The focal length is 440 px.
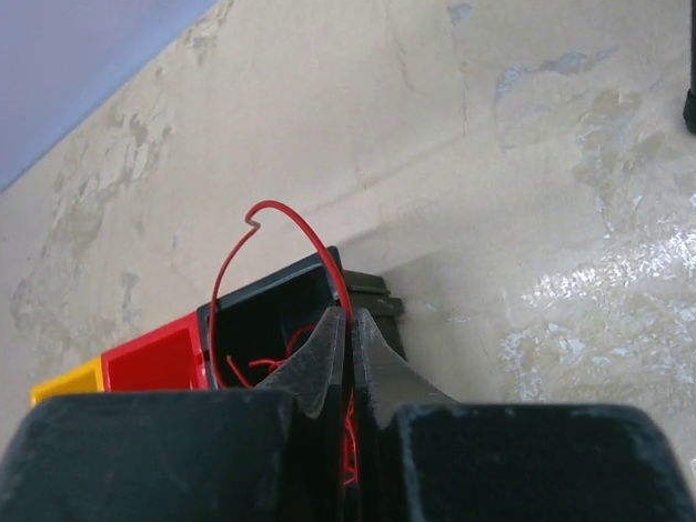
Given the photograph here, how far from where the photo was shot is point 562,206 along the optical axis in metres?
0.263

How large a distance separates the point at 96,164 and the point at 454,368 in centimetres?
50.8

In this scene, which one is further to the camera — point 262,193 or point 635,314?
point 262,193

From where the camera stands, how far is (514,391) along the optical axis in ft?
0.867

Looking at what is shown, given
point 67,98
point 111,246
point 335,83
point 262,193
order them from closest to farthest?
point 335,83
point 262,193
point 111,246
point 67,98

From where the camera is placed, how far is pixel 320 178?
1.188 ft

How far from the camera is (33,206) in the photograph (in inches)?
24.78

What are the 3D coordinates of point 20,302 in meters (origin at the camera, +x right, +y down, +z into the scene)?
(-0.462, 0.059, 0.615)

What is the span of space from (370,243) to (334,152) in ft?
0.278

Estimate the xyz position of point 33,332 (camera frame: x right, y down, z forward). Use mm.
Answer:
(-423, 96, 585)

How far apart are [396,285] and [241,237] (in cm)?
16.3

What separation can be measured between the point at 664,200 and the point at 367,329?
0.697 ft

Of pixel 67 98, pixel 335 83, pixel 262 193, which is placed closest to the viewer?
pixel 335 83

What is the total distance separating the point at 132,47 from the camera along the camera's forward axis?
522 millimetres

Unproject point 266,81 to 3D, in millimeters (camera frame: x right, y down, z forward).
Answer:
(-76, -167, 409)

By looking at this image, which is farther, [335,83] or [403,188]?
[335,83]

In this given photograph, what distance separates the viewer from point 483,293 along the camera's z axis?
11.08 inches

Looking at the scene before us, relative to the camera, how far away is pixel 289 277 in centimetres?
26.6

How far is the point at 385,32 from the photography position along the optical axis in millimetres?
345

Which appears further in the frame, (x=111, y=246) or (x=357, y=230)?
(x=111, y=246)

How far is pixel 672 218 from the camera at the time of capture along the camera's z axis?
9.17 inches

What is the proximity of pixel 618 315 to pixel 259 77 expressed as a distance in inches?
14.10

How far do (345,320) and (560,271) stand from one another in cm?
18.4
